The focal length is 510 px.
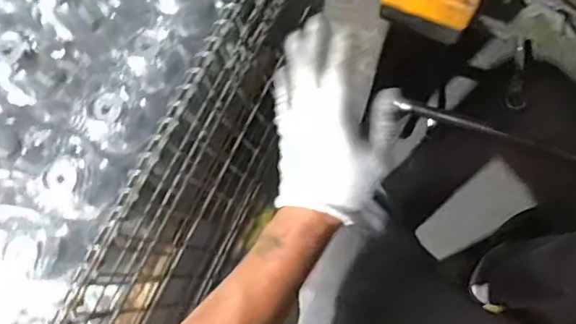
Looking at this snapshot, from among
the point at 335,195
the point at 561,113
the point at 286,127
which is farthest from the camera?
the point at 561,113

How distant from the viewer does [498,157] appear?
1.083 meters

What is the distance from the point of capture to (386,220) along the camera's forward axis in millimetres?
581

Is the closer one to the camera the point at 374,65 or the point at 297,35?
the point at 297,35

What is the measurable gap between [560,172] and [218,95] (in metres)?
0.695

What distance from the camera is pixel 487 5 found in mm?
538

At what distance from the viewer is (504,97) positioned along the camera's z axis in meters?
1.124

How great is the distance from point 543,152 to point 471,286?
12.11 inches

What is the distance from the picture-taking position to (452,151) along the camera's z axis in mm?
1093

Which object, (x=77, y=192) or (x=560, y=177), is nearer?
(x=77, y=192)

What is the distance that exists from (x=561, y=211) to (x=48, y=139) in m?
0.948

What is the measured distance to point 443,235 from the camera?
1033mm

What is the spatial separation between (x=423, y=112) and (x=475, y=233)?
0.973ft

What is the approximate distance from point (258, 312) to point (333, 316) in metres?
0.177

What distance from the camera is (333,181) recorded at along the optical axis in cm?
39.8

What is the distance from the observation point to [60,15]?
70.5cm

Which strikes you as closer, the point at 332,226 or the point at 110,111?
the point at 332,226

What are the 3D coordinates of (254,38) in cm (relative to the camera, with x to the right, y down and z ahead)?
(-5.0, -18.9, 78.0)

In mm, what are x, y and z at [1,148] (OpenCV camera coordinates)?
(-361, -18, 686)

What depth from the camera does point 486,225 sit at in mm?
1043

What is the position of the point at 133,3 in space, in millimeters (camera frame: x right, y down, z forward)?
(-234, -242, 797)

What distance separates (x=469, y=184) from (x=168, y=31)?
0.692 m

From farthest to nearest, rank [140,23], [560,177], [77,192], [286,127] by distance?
[560,177] → [140,23] → [77,192] → [286,127]
